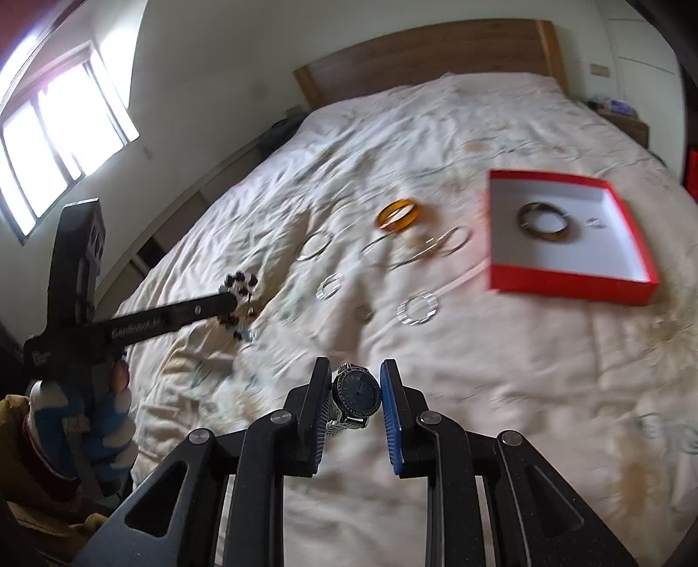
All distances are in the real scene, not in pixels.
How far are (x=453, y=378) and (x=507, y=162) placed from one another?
1.415 feet

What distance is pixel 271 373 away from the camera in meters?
0.285

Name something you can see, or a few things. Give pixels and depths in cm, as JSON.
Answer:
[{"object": "watch", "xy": [356, 393], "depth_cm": 11.0}, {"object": "red box", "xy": [567, 279], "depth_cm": 19.4}]

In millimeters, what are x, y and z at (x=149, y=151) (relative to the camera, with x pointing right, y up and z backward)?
(-1230, 869, -1066)

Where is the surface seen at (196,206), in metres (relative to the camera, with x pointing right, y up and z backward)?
(-1.045, 0.594, -1.464)

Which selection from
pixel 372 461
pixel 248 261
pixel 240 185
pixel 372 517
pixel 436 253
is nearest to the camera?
pixel 372 517

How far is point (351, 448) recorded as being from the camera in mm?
209

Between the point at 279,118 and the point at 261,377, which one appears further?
the point at 279,118

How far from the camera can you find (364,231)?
41.8 centimetres

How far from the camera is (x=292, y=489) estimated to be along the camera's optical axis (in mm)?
187

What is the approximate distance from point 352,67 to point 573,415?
6.827ft

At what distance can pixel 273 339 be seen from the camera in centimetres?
33.6

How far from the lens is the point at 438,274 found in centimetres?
30.7

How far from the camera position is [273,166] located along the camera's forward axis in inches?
41.52

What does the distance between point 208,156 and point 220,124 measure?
28.1 cm

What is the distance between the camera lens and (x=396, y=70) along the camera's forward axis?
1292mm

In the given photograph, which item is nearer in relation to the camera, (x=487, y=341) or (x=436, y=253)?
(x=487, y=341)

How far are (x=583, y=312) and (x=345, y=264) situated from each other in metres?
0.312
